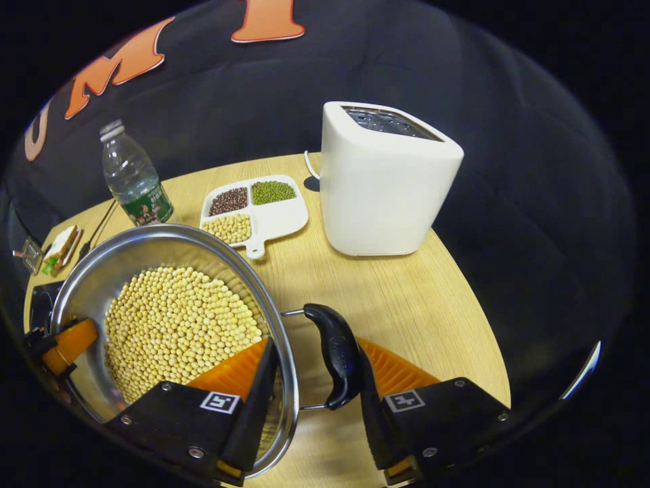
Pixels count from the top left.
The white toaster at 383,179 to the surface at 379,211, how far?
approx 4 cm
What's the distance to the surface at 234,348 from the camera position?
About 16 cm.
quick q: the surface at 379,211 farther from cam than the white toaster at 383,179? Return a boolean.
true
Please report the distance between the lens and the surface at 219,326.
I'd estimate 17 cm.
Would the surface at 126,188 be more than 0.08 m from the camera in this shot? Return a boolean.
true
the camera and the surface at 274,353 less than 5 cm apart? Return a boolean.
false
